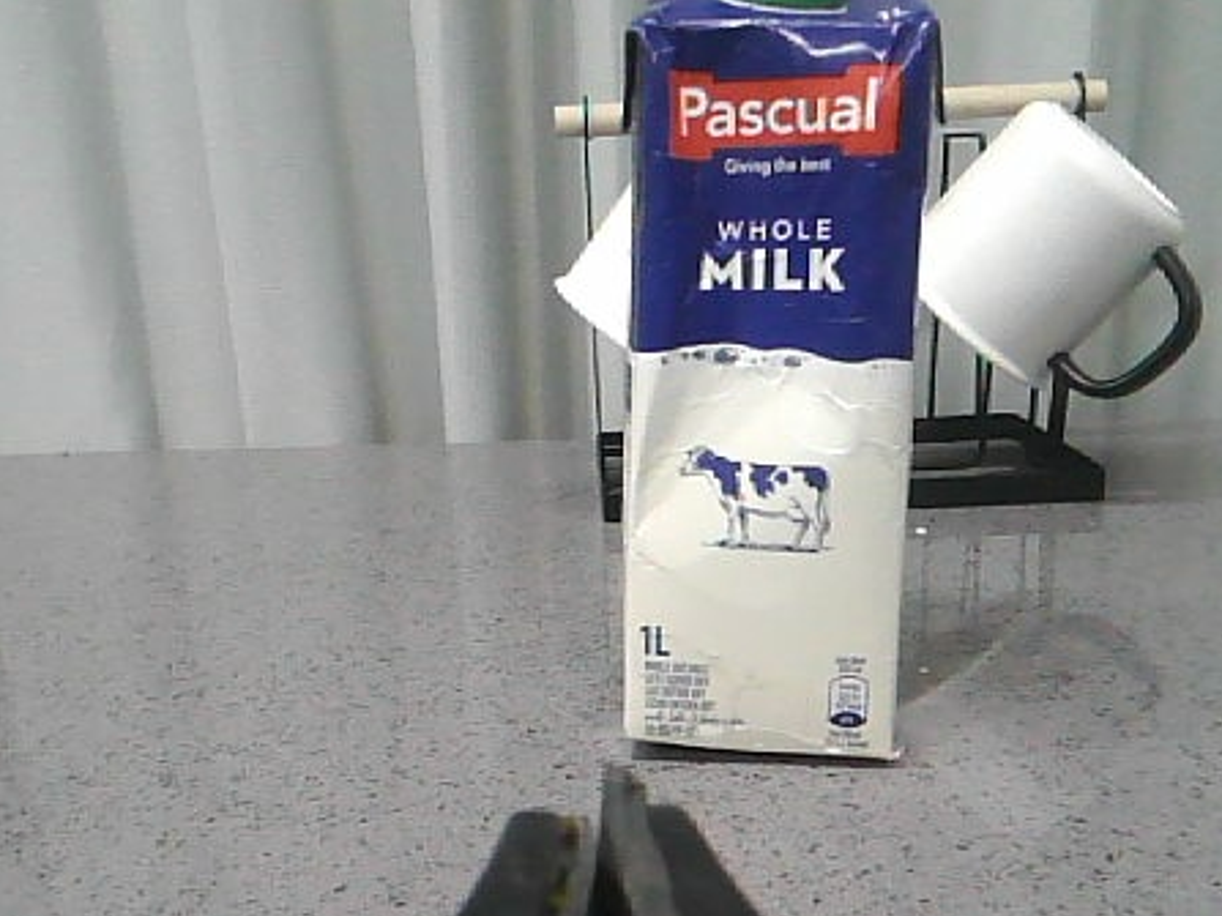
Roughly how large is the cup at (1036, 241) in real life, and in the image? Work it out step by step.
Physical span ≈ 11.7 cm
Edges: (961, 175), (1175, 363)
Span in pixels = sqrt((1175 - 961)^2 + (363 - 175)^2) = 285 px
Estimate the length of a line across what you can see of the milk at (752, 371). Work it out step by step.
Physical span ≈ 6.8 cm
Edges: (632, 365), (908, 379)
Span in pixels = sqrt((908 - 632)^2 + (379 - 365)^2) = 276 px
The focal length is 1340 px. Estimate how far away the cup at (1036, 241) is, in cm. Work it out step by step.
Depth = focal length * physical span / span in pixels = 1340 * 11.7 / 285 = 55.0 cm
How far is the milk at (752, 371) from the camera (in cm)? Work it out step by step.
Depth = focal length * physical span / span in pixels = 1340 * 6.8 / 276 = 33.0 cm
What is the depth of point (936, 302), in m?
0.561
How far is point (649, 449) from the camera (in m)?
0.348
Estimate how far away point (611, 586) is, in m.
0.526
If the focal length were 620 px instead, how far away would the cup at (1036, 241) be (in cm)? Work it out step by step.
Depth = focal length * physical span / span in pixels = 620 * 11.7 / 285 = 25.5 cm
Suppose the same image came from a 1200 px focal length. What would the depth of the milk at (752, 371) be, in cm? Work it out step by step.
Depth = focal length * physical span / span in pixels = 1200 * 6.8 / 276 = 29.6 cm
